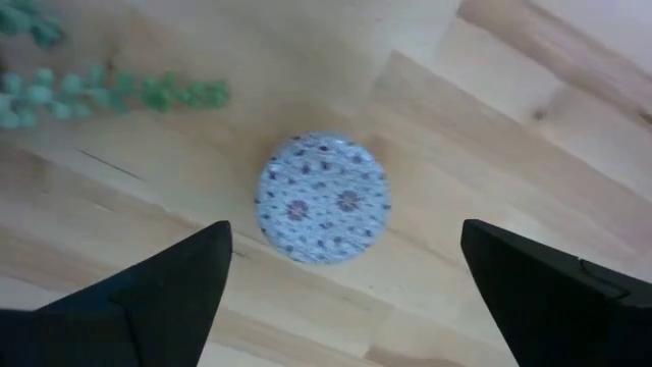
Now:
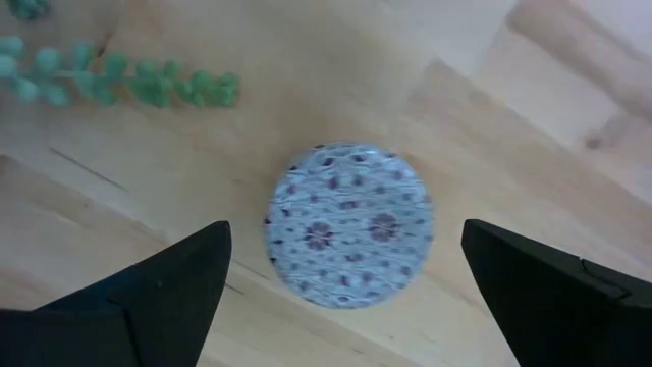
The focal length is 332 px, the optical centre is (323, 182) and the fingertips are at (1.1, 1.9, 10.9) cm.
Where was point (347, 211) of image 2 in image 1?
[318, 190]
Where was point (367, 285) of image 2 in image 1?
[339, 246]
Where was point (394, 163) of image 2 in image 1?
[354, 150]
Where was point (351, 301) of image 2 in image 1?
[328, 258]
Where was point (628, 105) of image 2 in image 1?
[569, 79]
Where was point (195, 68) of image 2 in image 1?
[191, 77]
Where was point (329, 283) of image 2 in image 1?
[309, 246]
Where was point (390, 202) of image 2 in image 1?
[352, 181]
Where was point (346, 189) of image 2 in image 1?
[316, 173]
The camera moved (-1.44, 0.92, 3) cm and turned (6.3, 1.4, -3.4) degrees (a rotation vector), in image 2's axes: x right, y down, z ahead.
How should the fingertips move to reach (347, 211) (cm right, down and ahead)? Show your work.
In image 1: (318, 190)
Lens distortion: small
Without the rotation = (318, 190) rotated by (-6.3, -1.4, 3.4) degrees = (308, 226)
Parallax in x = 308 − 347 = -39 px
Pixels from centre = 308 − 323 = -15 px
Depth = (focal length × move right − pixels from centre × move ahead) ÷ parallax = (332 × (-1.44) − (-15) × 3) ÷ (-39) = (-478.08 − (-45)) ÷ (-39) = -433.08 ÷ (-39) = 11.1 cm
Right of the camera = (x − centre x) × depth ÷ focal length = (347 − 323) × 11.1 ÷ 332 = 0.8 cm
Down from the camera = (y − centre y) × depth ÷ focal length = (211 − 182) × 11.1 ÷ 332 = 1.0 cm
Offset = (right, down, depth) − fingertips = (0.8, 1.0, 11.1) − (1.1, 1.9, 10.9) = (-0.3, -0.9, 0.2) cm
Is that point where the fingertips would close? yes
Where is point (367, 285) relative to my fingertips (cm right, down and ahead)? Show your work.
In image 1: (339, 246)
Lens distortion: small
Without the rotation = (339, 246) rotated by (-6.3, -1.4, 3.4) degrees = (326, 285)
Parallax in x = 326 − 367 = -41 px
Pixels from centre = 326 − 323 = 3 px
Depth = (focal length × move right − pixels from centre × move ahead) ÷ parallax = (332 × (-1.44) − 3 × 3) ÷ (-41) = (-478.08 − 9) ÷ (-41) = -487.08 ÷ (-41) = 11.9 cm
Right of the camera = (x − centre x) × depth ÷ focal length = (367 − 323) × 11.9 ÷ 332 = 1.6 cm
Down from the camera = (y − centre y) × depth ÷ focal length = (285 − 182) × 11.9 ÷ 332 = 3.7 cm
Offset = (right, down, depth) − fingertips = (1.6, 3.7, 11.9) − (1.1, 1.9, 10.9) = (0.5, 1.8, 1.0) cm
Is that point where the fingertips would close? no
